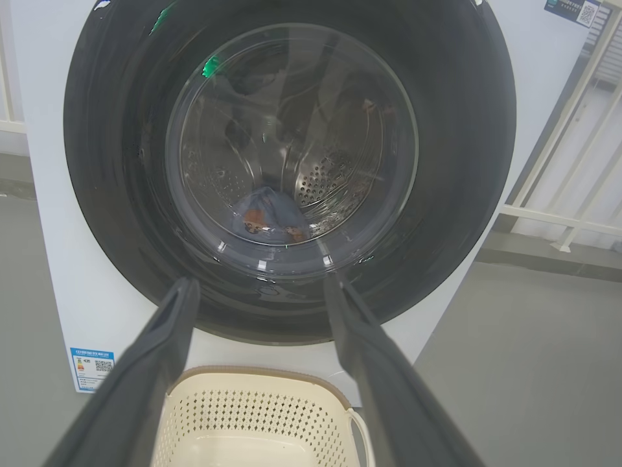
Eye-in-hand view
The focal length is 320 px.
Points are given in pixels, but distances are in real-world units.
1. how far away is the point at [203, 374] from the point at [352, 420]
22.2 centimeters.
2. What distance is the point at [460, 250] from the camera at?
39.6 centimeters.
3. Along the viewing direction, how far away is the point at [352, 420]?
45.5 centimeters.
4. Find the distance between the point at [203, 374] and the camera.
45.3 centimeters.
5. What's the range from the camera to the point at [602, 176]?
116.3 centimeters.
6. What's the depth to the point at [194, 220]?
38.5 centimeters.
